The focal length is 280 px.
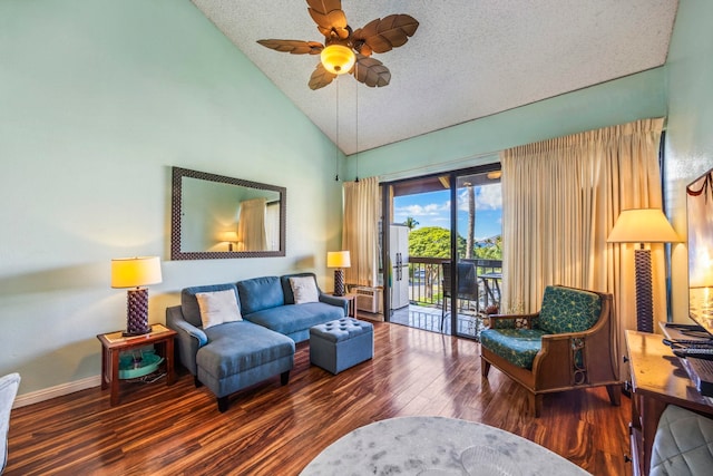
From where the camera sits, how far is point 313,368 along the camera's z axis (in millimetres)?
2938

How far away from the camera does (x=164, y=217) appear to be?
9.95ft

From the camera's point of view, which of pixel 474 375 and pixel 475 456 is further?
pixel 474 375

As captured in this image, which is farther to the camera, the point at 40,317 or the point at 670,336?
the point at 40,317

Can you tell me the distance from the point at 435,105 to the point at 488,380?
10.5ft

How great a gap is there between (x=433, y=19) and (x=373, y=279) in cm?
342

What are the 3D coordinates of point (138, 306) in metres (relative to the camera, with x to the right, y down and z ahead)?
(-1.94, 0.61, 2.51)

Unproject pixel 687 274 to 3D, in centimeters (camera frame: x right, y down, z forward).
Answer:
(221, 24, 187)

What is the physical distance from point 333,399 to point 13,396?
6.07 ft

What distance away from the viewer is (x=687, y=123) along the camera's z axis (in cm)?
192

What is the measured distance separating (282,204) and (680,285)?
420 centimetres

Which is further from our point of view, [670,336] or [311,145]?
[311,145]

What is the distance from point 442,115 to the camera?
12.1 feet

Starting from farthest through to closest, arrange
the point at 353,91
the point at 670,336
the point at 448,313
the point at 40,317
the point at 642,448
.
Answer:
the point at 448,313 → the point at 353,91 → the point at 40,317 → the point at 670,336 → the point at 642,448

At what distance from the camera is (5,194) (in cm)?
220

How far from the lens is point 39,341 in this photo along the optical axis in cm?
233

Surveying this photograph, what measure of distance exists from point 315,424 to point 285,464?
0.39m

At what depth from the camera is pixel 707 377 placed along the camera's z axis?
1055 mm

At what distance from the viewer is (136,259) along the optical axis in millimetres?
2434

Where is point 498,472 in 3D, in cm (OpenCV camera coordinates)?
(48, 79, 94)

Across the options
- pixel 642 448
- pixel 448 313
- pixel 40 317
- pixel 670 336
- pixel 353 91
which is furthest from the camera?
pixel 448 313

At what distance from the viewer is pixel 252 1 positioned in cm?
293

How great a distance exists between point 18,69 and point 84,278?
1749 millimetres
